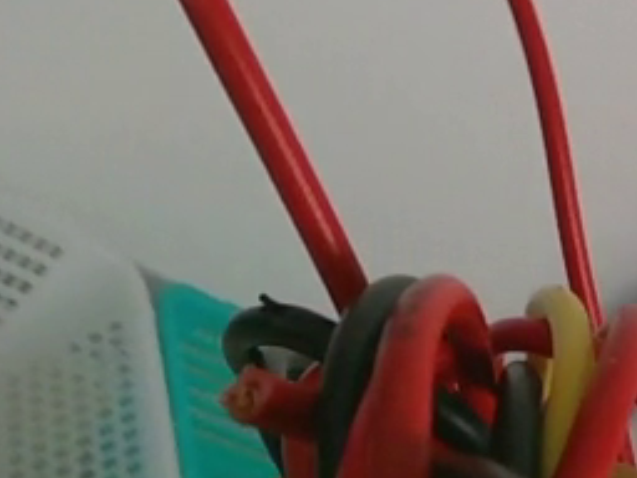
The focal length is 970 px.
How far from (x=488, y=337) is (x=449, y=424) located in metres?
0.011

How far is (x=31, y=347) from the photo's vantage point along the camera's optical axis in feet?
1.990

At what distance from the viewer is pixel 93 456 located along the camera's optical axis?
0.546 meters

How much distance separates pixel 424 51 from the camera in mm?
680

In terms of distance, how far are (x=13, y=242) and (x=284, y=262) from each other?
267 millimetres

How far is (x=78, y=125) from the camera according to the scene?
67.1 cm

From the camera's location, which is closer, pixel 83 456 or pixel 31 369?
pixel 83 456

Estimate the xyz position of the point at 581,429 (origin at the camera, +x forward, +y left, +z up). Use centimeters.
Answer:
(7.7, -2.1, -1.5)

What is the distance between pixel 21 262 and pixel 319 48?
235mm

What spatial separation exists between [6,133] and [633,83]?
463 mm

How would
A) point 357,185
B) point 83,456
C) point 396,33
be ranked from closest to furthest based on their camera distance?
point 83,456
point 396,33
point 357,185

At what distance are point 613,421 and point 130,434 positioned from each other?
490 mm

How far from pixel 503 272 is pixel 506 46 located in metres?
0.250

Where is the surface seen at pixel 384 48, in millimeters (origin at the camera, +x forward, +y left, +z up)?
(672, -47, 134)

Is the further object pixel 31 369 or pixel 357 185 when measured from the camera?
pixel 357 185

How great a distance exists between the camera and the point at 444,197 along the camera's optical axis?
2.584 feet

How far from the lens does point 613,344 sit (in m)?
0.084

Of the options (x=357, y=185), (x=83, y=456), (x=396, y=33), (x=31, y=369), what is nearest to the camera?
(x=83, y=456)

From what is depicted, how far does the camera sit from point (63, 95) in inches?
25.65

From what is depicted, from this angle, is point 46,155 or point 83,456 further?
point 46,155

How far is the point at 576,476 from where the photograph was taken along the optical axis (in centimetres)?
7.5

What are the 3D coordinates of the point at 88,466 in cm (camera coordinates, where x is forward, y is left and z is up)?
(54.3, 11.9, -11.8)

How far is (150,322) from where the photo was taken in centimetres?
59.2
